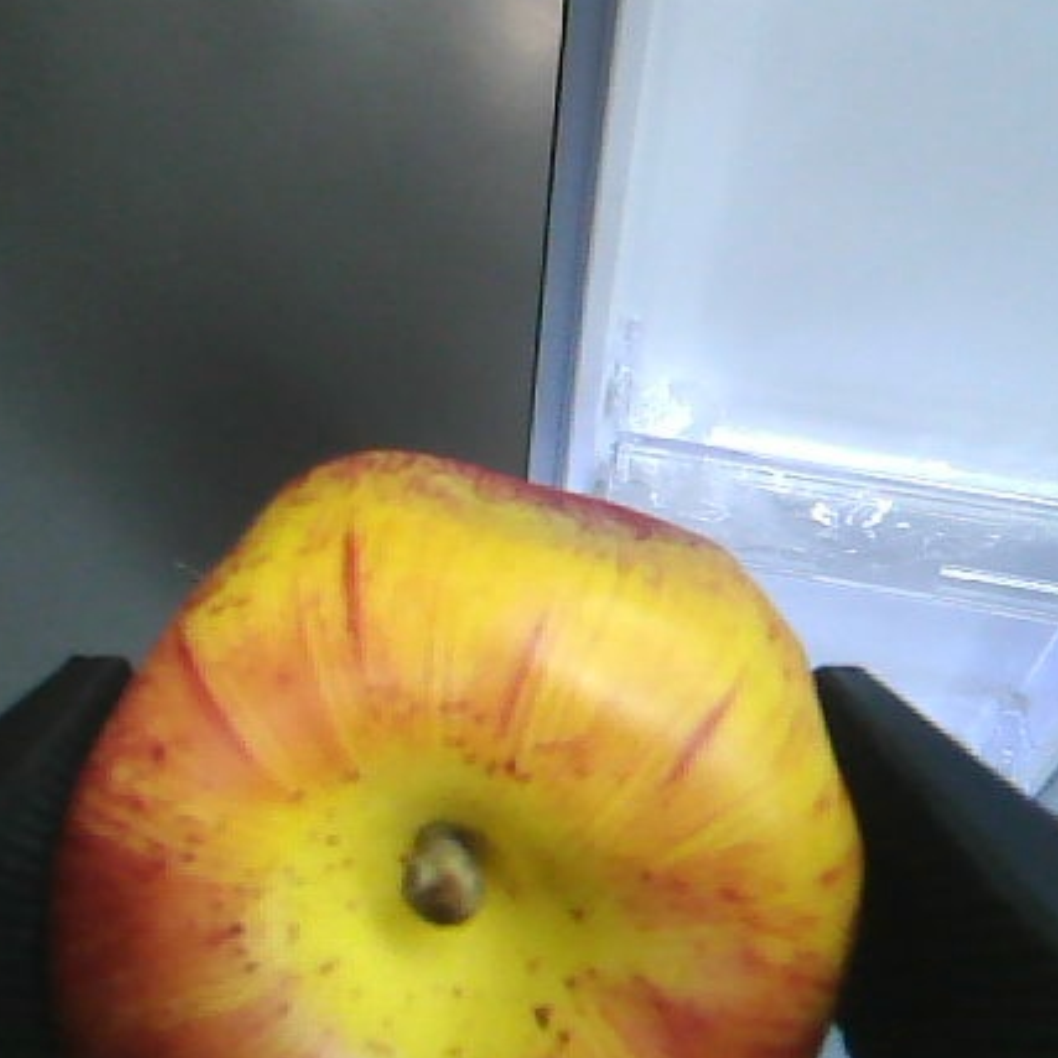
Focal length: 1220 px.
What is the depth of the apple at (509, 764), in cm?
9.6
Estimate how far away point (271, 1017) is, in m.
0.086
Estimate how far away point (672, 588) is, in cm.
9.9
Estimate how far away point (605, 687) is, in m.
0.091
